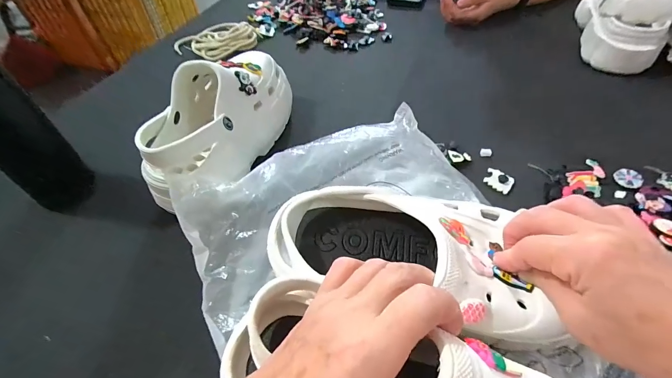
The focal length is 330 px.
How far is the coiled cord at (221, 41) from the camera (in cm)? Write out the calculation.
Edges: (179, 55), (255, 28)
Real span ≈ 14.8 cm
Apparent span = sqrt((255 - 179)^2 + (55 - 28)^2) = 81 px
Depth = focal length * real span / apparent span = 330 * 14.8 / 81 = 60.3 cm
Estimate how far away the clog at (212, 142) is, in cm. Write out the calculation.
Edges: (141, 171), (292, 92)
Real span ≈ 20.1 cm
Apparent span = sqrt((292 - 141)^2 + (171 - 92)^2) = 170 px
Depth = focal length * real span / apparent span = 330 * 20.1 / 170 = 39.0 cm
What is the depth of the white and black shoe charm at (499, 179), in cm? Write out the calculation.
Edges: (487, 170), (514, 184)
Real span ≈ 3.5 cm
Apparent span = sqrt((514 - 487)^2 + (184 - 170)^2) = 30 px
Depth = focal length * real span / apparent span = 330 * 3.5 / 30 = 38.5 cm
